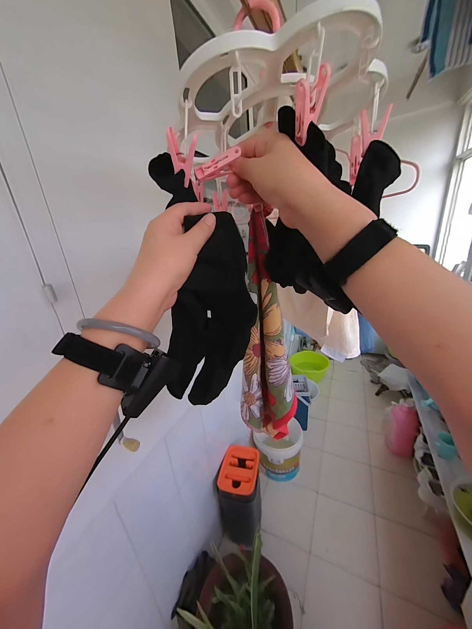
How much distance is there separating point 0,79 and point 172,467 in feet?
3.294

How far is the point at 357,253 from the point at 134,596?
110.3 cm

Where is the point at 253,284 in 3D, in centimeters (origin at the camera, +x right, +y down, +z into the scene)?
(2.9, -5.1, 38.8)

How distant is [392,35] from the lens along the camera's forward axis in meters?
1.289

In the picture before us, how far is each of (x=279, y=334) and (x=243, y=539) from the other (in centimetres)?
132.2

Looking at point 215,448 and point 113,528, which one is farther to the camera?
point 215,448

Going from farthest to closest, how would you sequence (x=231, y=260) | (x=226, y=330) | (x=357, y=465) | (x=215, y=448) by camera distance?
(x=357, y=465)
(x=215, y=448)
(x=226, y=330)
(x=231, y=260)

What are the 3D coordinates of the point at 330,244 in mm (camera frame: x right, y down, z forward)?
(86, -64, 209)

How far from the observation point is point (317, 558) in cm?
115.7

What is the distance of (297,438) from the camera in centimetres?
156.7

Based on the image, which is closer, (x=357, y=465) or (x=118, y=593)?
(x=118, y=593)

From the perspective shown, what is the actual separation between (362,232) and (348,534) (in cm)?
173.4

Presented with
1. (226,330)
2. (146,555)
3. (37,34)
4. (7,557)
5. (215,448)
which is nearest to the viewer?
(7,557)

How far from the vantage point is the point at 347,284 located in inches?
8.60

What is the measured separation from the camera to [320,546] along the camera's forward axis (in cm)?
120.0

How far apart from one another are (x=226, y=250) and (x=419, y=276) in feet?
0.588

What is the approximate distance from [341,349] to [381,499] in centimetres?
140.7

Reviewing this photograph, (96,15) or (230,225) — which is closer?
(230,225)

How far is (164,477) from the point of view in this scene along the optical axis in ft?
2.541

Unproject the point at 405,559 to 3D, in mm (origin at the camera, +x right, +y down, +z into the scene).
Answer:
(844, 1216, 1145)

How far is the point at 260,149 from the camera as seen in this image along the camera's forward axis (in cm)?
24.6

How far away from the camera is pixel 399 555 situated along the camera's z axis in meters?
1.162

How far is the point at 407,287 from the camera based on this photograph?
7.08 inches
